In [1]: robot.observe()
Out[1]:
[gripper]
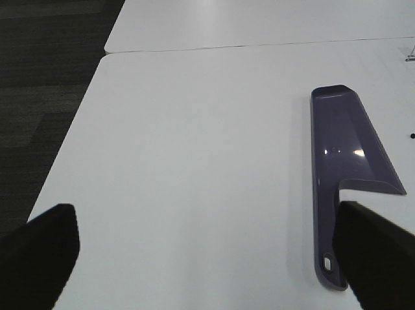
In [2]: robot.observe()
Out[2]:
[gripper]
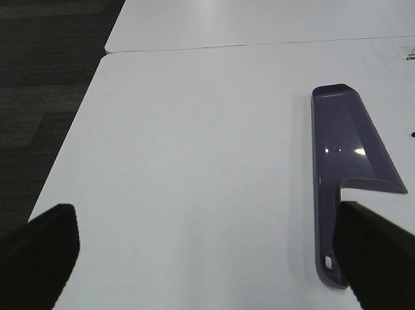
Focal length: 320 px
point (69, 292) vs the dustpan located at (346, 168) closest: Point (69, 292)
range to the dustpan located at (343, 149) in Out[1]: 47.0 cm
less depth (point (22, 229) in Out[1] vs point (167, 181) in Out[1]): Point (22, 229) in Out[1]
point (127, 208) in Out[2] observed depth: 43.4 cm
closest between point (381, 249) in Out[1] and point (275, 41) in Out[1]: Point (381, 249) in Out[1]
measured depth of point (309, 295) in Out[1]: 35.0 cm
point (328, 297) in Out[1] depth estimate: 34.8 cm
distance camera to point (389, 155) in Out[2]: 46.3 cm
